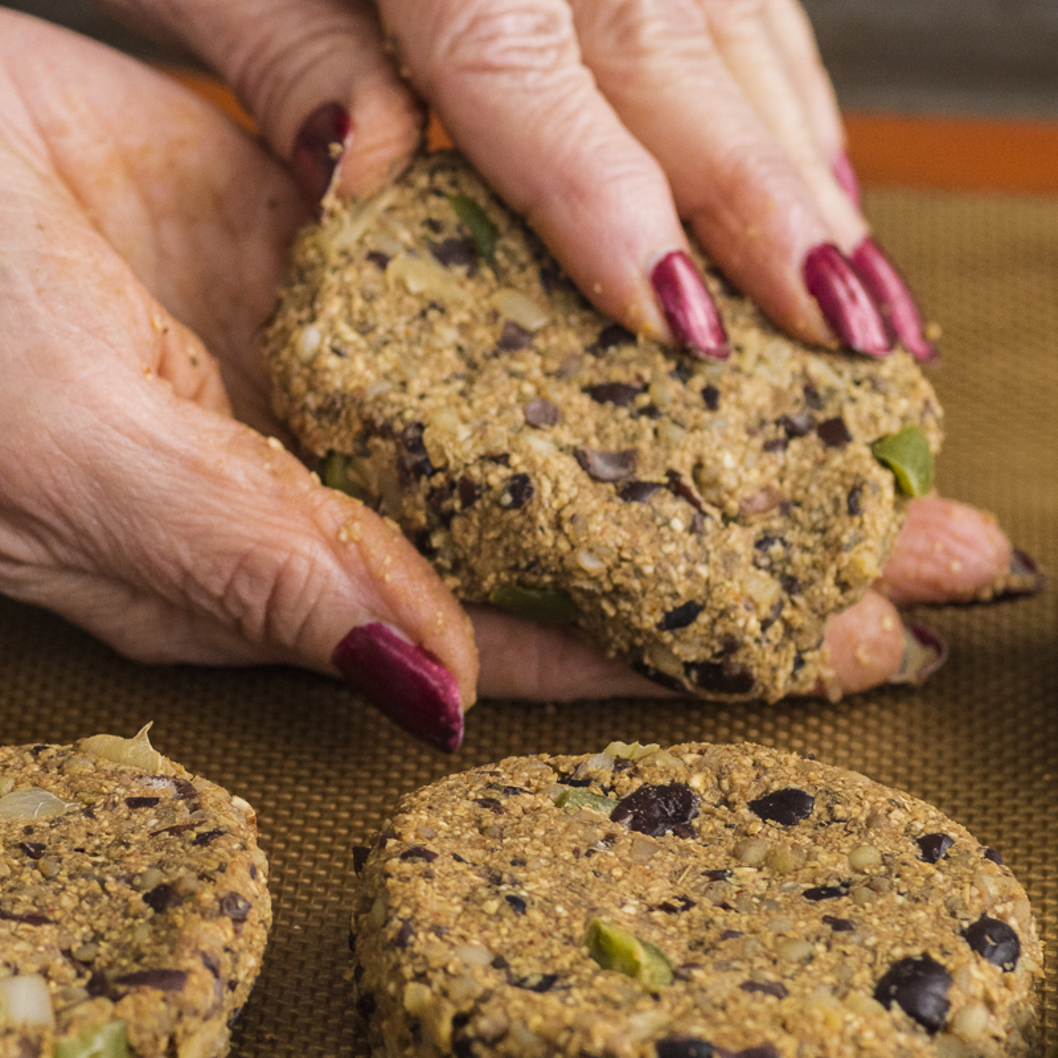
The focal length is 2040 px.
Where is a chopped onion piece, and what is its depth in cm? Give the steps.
Position in the image: (127, 751)
Endpoints: (81, 739), (168, 762)
Span in pixels = √((168 - 81)² + (762 - 739)²) = 90 px
Actual span ≈ 1.1 cm
Distance from the camera = focal length · actual span / span in pixels = 2040 · 1.1 / 90 = 24.9 cm
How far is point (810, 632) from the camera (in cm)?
28.0
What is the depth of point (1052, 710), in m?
0.302
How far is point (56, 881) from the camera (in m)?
0.228
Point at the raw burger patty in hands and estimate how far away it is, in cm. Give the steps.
Position in the image: (593, 443)
Endpoints: (286, 290), (868, 581)
Span in pixels = √((868 - 286)² + (581 - 290)²) = 651 px
Actual span ≈ 8.9 cm
Distance from the camera = focal length · actual span / span in pixels = 2040 · 8.9 / 651 = 27.9 cm
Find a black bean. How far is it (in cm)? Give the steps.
Position in the image: (656, 808)
Endpoints: (610, 817), (697, 800)
Span in pixels = √((697 - 610)² + (817 - 800)²) = 89 px
Actual span ≈ 1.1 cm
Distance from the camera = focal length · actual span / span in pixels = 2040 · 1.1 / 89 = 25.2 cm
